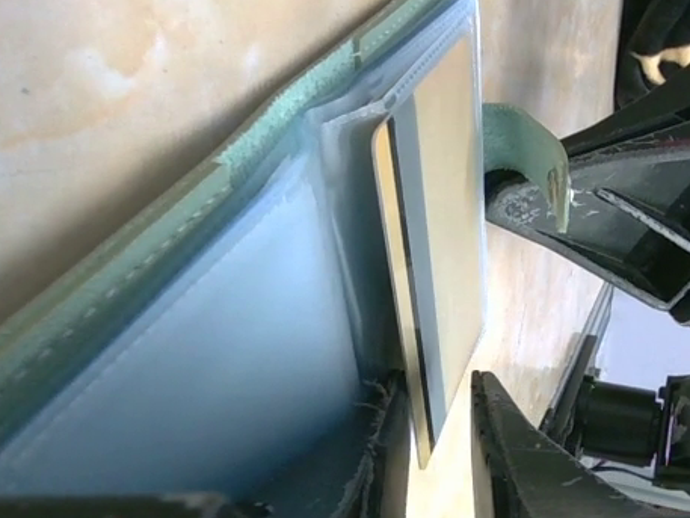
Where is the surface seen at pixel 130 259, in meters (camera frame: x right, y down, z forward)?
(-0.024, 0.000, 0.079)

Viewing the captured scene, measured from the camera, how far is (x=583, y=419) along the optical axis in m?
0.477

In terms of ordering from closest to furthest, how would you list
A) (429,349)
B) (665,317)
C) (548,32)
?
1. (429,349)
2. (548,32)
3. (665,317)

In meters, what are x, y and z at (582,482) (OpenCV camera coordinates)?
(0.030, 0.029, 0.079)

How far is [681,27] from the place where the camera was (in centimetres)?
46.3

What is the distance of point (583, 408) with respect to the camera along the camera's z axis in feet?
1.573

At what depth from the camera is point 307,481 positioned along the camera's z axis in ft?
0.280

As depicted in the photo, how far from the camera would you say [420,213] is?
136mm

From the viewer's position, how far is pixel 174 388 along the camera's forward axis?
0.278 feet

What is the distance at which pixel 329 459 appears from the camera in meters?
0.093

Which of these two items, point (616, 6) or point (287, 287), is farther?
point (616, 6)

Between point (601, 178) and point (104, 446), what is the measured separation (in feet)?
0.529

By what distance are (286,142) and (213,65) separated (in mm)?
17

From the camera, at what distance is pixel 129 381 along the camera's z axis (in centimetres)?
7.8

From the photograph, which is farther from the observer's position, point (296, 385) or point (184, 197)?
point (296, 385)

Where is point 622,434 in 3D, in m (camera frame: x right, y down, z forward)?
(0.211, 0.133, 0.465)

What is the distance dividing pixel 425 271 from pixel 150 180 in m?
0.072

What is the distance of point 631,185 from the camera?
0.639 feet

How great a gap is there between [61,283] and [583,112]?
1.199ft

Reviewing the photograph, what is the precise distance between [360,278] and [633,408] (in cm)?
42.0

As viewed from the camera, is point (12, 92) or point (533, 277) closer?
point (12, 92)

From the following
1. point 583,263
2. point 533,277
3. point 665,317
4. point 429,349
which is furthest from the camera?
point 665,317
